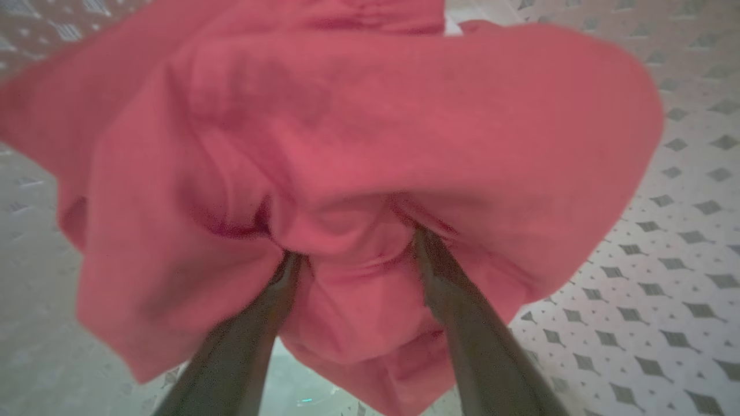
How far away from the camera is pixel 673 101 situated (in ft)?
0.59

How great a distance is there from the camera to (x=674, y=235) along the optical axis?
191mm

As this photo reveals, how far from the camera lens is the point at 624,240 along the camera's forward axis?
19.1 cm

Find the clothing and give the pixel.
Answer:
[370,116]

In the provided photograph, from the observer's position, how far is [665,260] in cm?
19.1

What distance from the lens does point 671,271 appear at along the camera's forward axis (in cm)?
19.2

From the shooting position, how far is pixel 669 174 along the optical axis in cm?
18.7

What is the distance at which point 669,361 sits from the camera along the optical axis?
19.8 centimetres
